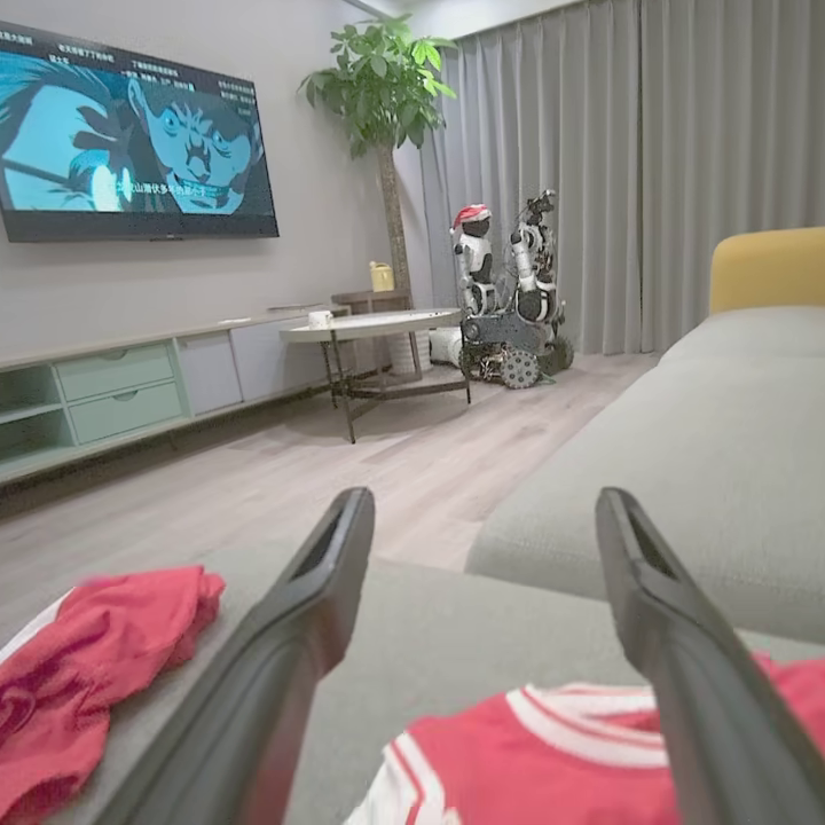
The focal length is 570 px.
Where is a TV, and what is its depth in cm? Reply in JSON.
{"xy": [123, 130], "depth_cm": 216.3}
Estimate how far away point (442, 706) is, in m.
0.34
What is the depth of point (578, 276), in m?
3.67
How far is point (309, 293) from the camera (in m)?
3.13
